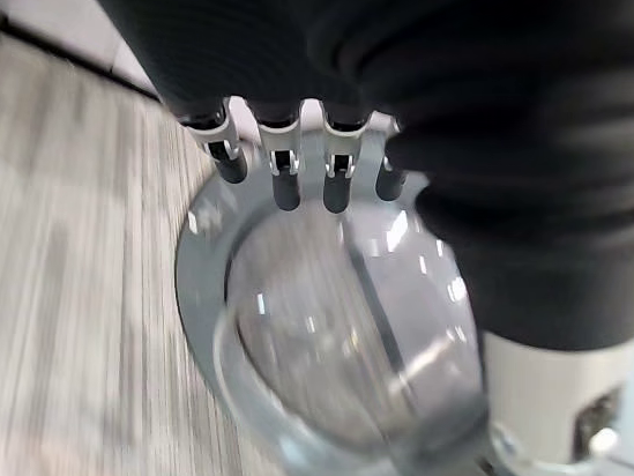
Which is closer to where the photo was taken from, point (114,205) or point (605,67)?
It's point (605,67).

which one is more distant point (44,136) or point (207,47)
That would be point (44,136).

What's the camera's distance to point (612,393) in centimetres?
Roughly 10.5 cm.

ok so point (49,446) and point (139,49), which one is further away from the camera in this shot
Point (49,446).

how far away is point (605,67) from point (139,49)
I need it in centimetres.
It comes to 9.2 cm.

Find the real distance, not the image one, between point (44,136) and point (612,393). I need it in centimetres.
approx 98.7 cm

